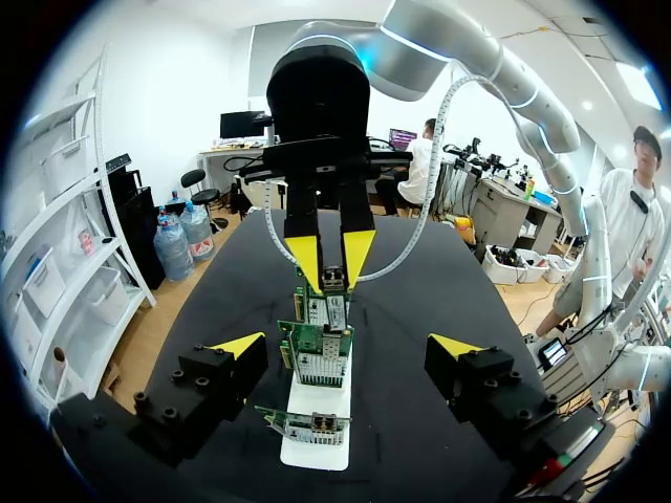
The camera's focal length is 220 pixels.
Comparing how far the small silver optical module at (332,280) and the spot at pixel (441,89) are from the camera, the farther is the spot at pixel (441,89).
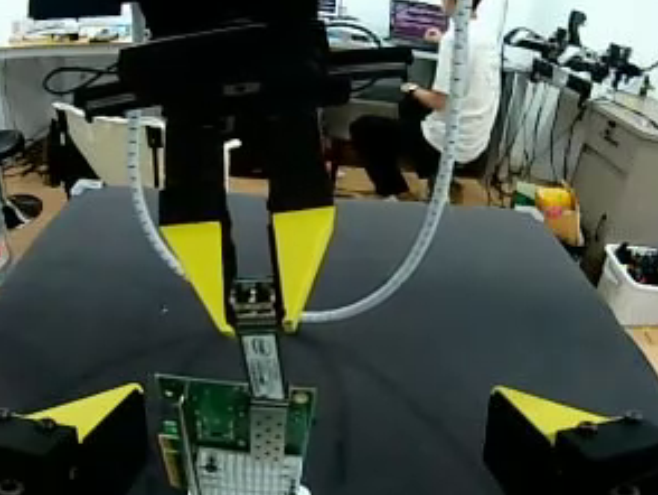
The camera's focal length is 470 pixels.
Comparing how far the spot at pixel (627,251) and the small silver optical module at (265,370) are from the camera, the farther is the spot at pixel (627,251).
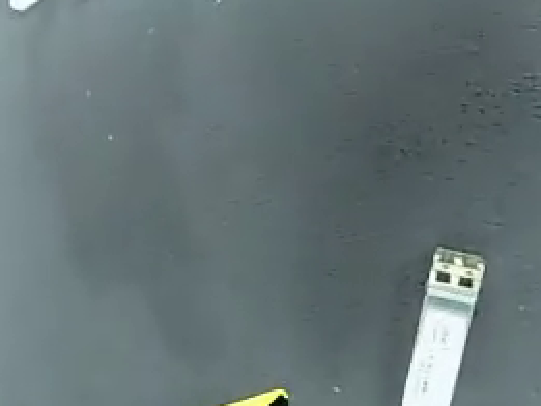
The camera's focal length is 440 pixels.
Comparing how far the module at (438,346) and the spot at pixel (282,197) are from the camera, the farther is the spot at pixel (282,197).
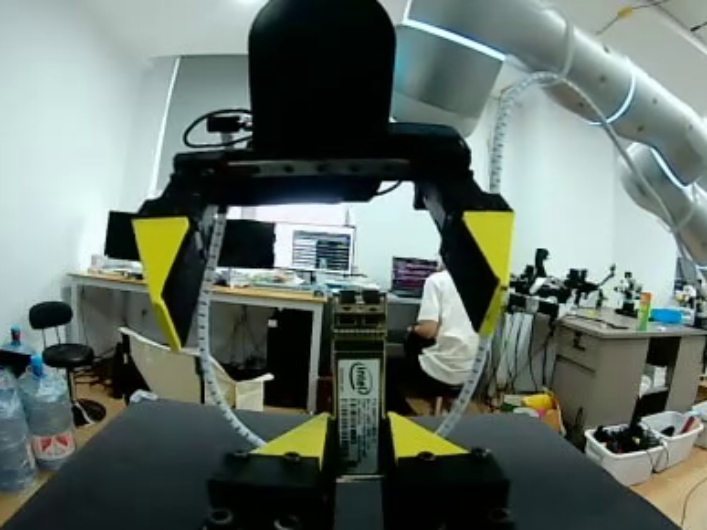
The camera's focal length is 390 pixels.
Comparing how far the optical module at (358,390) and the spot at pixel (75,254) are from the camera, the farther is the spot at pixel (75,254).
